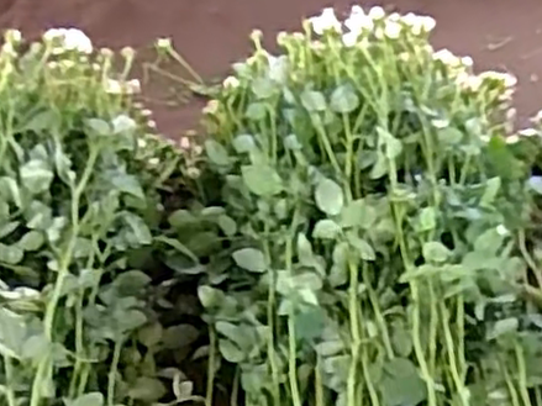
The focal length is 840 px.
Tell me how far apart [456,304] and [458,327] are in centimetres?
2.5

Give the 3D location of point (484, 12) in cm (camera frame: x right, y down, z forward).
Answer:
(39.1, -34.5, 154.8)

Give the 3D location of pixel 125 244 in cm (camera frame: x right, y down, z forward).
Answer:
(-15.9, 4.7, 91.8)

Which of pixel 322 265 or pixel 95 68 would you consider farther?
pixel 95 68

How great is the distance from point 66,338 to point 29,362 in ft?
0.220

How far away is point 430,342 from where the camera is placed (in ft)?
2.735

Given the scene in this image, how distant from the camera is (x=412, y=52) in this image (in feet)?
3.351

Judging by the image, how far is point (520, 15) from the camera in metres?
1.550

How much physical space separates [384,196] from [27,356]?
394 mm

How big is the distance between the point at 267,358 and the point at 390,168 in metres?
0.252

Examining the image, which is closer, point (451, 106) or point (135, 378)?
point (135, 378)

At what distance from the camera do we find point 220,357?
86.9cm

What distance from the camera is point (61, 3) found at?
1.557 m

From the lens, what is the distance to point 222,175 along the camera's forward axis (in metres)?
0.999

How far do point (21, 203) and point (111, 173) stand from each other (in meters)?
0.124

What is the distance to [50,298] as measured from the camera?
2.582 feet

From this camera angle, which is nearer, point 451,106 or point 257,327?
point 257,327

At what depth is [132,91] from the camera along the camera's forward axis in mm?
1102

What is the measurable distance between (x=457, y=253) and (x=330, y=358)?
17.2cm

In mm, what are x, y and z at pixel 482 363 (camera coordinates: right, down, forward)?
(221, 168, 864)

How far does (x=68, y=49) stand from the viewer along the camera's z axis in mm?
975
